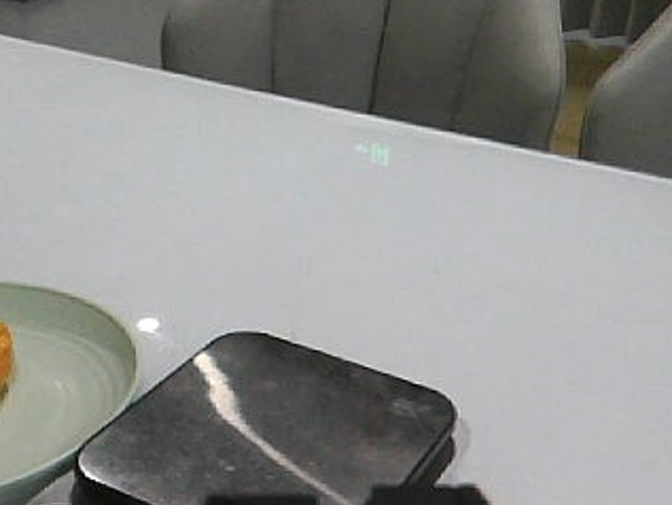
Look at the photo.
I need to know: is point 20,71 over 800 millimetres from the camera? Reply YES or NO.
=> YES
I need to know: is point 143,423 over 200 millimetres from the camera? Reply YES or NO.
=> YES
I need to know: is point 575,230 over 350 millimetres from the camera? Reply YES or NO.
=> YES
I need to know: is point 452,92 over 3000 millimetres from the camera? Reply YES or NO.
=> NO
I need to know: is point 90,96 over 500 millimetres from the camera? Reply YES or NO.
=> YES
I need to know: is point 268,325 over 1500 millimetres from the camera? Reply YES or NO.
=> NO
